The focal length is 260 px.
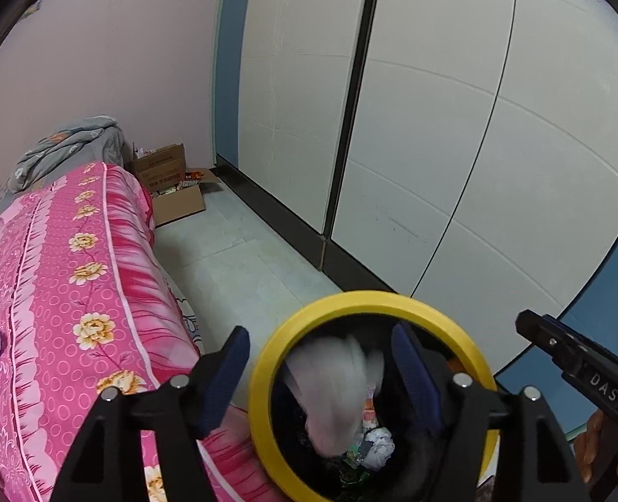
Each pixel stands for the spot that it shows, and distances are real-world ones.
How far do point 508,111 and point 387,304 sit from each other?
461mm

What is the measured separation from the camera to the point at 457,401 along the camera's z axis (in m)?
0.062

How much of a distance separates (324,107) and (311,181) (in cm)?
28.0

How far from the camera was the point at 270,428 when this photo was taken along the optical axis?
18.1 cm

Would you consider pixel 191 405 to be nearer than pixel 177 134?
Yes

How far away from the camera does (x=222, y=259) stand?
1105mm

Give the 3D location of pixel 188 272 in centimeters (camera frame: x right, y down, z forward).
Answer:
(-51.5, 8.8, 102.2)

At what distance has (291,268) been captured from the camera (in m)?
1.109

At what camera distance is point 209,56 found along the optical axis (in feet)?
3.785

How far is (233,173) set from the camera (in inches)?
57.66

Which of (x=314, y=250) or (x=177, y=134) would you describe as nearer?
(x=314, y=250)

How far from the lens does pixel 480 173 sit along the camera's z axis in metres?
0.454

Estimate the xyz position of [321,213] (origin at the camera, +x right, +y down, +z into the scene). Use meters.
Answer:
(0.045, -0.138, 0.953)

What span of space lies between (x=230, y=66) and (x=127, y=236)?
1224 mm

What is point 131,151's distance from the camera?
1139 millimetres

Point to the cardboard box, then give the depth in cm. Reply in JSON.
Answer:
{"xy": [168, 182], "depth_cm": 124.5}

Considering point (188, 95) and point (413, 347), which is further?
point (188, 95)

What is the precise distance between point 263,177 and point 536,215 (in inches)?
43.37
